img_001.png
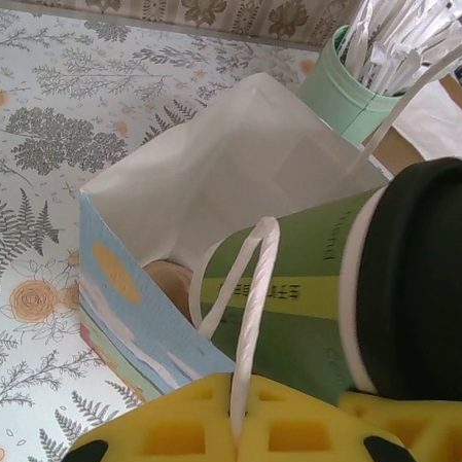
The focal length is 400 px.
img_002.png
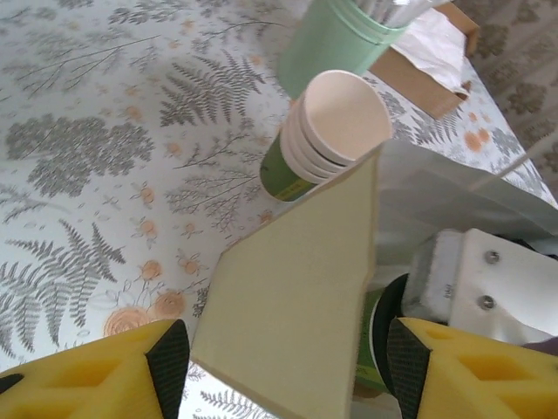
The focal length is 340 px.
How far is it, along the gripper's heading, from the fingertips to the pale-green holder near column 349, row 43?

34.3 centimetres.

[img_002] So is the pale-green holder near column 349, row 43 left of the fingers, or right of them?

Right.

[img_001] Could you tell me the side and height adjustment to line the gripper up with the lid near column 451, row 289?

5.0 centimetres to the right, 2.3 centimetres up.

